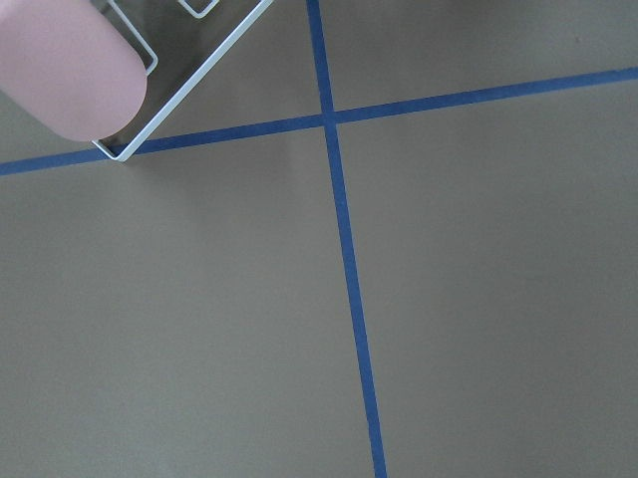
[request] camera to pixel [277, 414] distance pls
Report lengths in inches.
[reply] Approximately 15.3 inches
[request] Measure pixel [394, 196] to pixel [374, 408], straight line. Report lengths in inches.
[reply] Approximately 7.0 inches
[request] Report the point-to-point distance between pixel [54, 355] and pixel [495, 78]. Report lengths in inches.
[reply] Approximately 16.9 inches
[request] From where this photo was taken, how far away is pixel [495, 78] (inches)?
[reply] Approximately 14.7 inches
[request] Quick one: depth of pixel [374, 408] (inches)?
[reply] Approximately 15.2 inches
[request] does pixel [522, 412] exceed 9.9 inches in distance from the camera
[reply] Yes
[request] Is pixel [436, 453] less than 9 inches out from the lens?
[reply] No
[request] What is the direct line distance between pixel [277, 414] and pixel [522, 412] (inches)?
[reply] Approximately 8.0 inches
